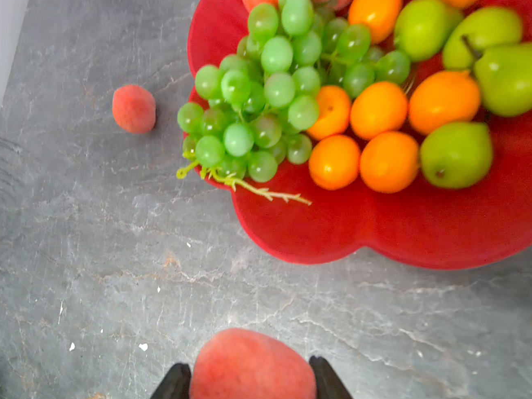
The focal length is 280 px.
Distance from the fruit bowl at [416, 237] to the bare worktop at [160, 292]? Give it in mm. Leave out the unit. 219
When you look at this photo, can you tell me which of the two, the green apples at [455, 154] or the oranges at [379, 110], is positioned farther away from the camera that took it? oranges
What is the true 3D distance from the green apples at [455, 154] to the grapes at [258, 97]? Give it in mm. Leave out the unit. 110
Tell me the width of the loose peach at [133, 109] in the real world. Give it in mm. Leave out the unit. 40
